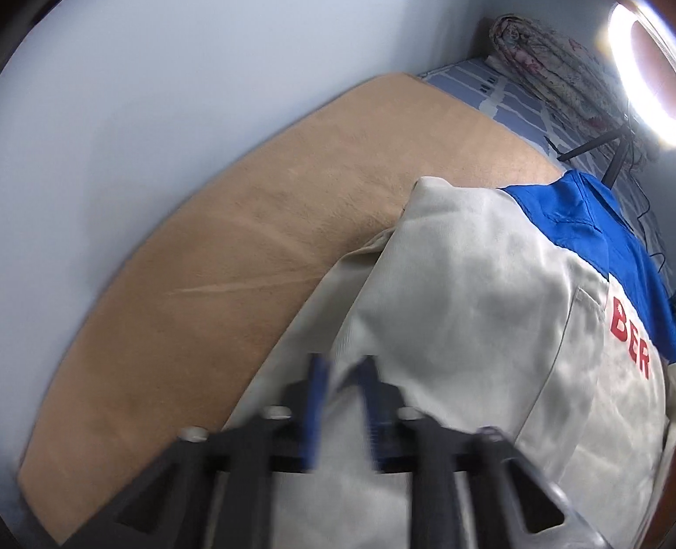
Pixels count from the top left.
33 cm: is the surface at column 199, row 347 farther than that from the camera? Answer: no
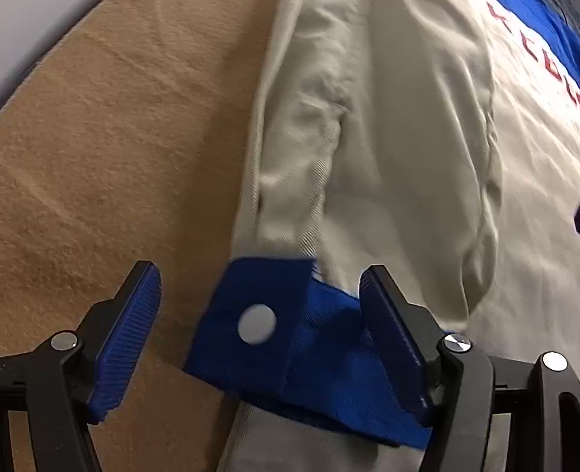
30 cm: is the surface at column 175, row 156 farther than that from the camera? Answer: no
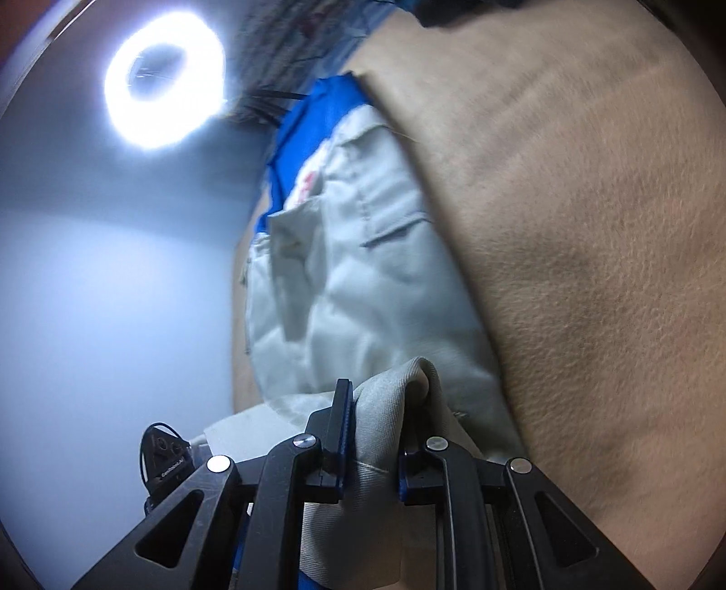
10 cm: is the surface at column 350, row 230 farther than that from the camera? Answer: yes
